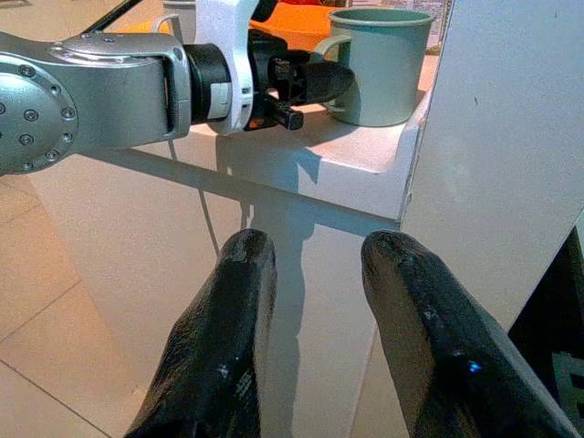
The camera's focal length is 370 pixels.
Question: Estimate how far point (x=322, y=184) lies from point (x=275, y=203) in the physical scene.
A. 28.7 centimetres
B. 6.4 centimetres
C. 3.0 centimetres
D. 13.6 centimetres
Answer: B.

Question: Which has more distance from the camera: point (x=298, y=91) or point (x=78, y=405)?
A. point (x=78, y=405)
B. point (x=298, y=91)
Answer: A.

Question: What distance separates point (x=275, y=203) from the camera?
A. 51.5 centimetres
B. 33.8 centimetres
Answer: B.

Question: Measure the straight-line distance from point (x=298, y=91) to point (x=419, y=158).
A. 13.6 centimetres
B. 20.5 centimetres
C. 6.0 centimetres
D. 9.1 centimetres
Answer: D.

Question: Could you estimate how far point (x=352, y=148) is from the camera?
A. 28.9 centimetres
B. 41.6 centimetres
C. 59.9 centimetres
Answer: A.

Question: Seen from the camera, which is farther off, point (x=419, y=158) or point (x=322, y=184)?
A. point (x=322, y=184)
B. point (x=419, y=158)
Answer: A.

